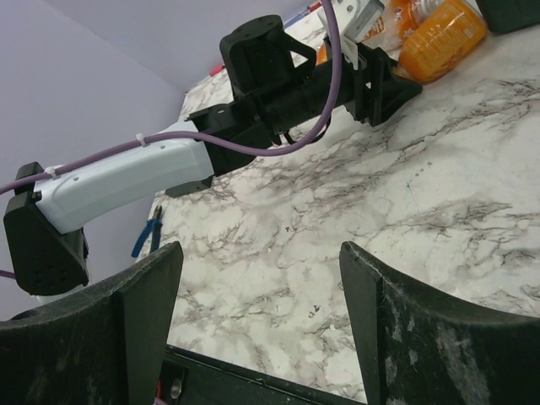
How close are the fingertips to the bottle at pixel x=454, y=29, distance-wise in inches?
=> Roughly 15.2 inches
